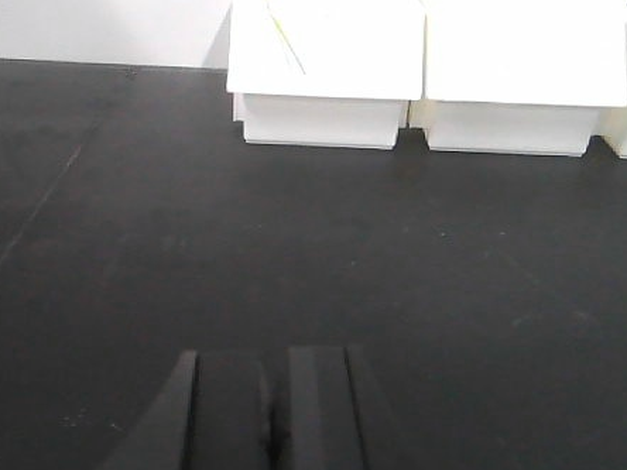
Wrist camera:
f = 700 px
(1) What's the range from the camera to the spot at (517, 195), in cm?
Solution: Roughly 53.9 centimeters
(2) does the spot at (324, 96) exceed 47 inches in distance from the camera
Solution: No
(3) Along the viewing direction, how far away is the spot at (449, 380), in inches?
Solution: Roughly 14.1 inches
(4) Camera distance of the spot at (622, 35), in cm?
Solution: Roughly 57.9 centimeters
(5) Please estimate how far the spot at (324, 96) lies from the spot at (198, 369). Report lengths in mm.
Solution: Roughly 465 millimeters
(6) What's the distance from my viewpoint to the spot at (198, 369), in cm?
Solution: Roughly 11.0 centimeters
